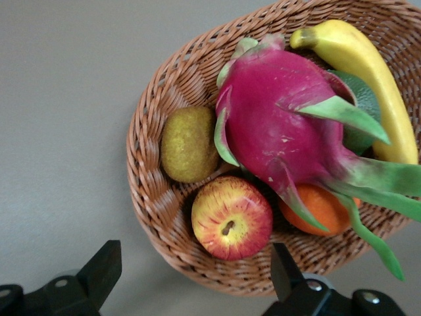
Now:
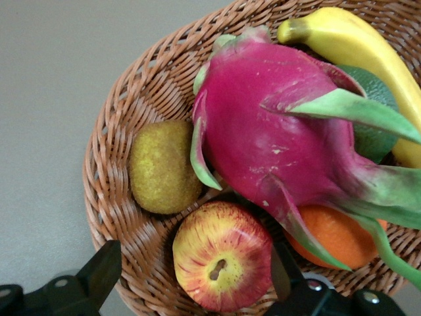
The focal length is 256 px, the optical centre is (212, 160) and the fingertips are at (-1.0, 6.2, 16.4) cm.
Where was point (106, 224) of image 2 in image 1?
[144, 186]
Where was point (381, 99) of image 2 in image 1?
[367, 104]
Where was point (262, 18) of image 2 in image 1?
[279, 25]
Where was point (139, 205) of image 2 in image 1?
[167, 174]
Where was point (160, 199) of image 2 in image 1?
[187, 170]
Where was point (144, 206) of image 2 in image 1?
[172, 175]
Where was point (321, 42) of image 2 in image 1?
[326, 50]
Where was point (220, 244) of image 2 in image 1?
[233, 208]
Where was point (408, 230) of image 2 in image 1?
[376, 209]
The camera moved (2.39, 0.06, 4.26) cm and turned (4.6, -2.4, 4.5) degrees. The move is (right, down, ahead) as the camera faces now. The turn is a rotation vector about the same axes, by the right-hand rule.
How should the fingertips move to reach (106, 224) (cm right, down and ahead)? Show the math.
Match in image 1: (144, 186)
Lens distortion: small
Corrected for the turn = (144, 186) rotated by (-4.6, 2.4, -4.5) degrees = (158, 211)
Disparity in x = 158 - 106 = 52 px
Pixels from centre = 158 - 212 = -54 px
Depth = (focal length * move right - pixels from centre * move ahead) / disparity = (256 * 2.39 - (-54) * 4.26) / 52 = (611.84 - (-230.04)) / 52 = 841.88 / 52 = 16.2 cm
Right of the camera = (x - centre x) * depth / focal length = (106 - 212) * 16.2 / 256 = -6.7 cm
Down from the camera = (y - centre y) * depth / focal length = (224 - 160) * 16.2 / 256 = 4.0 cm
From the fingertips = (right, down, depth) - fingertips = (-6.7, 4.0, 16.2) - (-1.0, 6.2, 16.4) = (-5.7, -2.2, -0.2) cm
Between the fingers? no
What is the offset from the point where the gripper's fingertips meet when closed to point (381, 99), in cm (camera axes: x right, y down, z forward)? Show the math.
Match in image 1: (367, 104)
Lens distortion: small, but the point shifts too little to triangulate reliably
Depth: about 18.7 cm
Right of the camera: about 12.5 cm
Down from the camera: about -4.5 cm
From the fingertips = (right, down, depth) - fingertips = (12.5, -4.5, 18.7) - (-1.0, 6.2, 16.4) = (13.5, -10.7, 2.3) cm
Between the fingers? no
